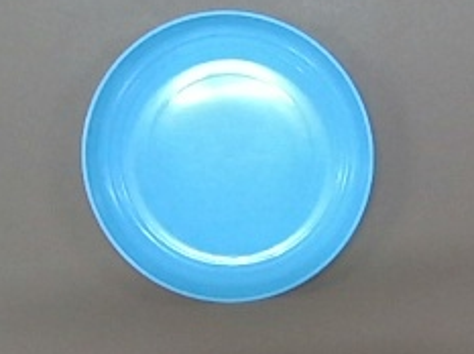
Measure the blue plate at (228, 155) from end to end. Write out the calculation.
Real span ≈ 19.9 cm
Edge pixels: (82, 156), (375, 156)
Span in pixels = 375 - 82 = 293 px
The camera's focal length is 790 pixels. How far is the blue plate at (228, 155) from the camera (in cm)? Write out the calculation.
Depth = focal length * real span / span in pixels = 790 * 19.9 / 293 = 53.7 cm
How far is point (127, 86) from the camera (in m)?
0.54
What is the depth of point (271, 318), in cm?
57.8
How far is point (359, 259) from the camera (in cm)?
57.2
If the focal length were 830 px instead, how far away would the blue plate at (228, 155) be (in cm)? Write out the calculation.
Depth = focal length * real span / span in pixels = 830 * 19.9 / 293 = 56.4 cm
